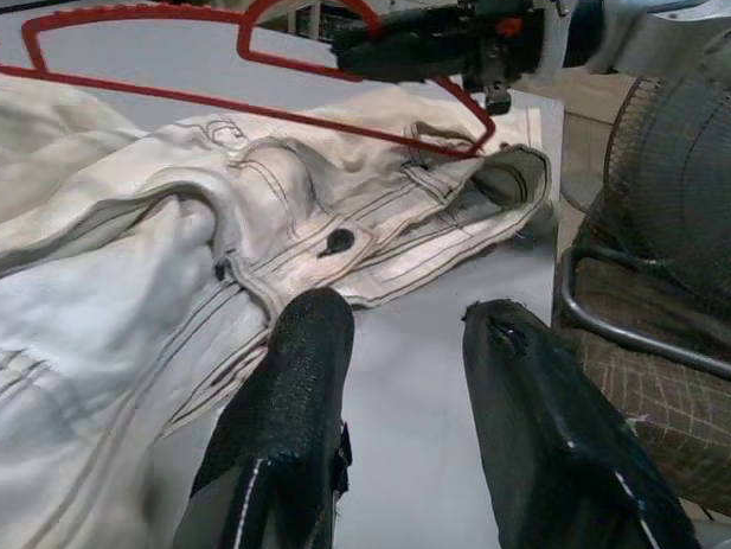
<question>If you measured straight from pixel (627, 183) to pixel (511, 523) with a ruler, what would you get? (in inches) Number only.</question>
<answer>22.0</answer>
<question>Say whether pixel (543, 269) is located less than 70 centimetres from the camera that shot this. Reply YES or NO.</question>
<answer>YES</answer>
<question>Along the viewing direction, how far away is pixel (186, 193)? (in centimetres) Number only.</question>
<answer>22.2</answer>
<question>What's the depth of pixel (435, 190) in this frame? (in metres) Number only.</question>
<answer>0.338</answer>
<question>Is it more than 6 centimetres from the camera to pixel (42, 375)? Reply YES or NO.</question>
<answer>YES</answer>
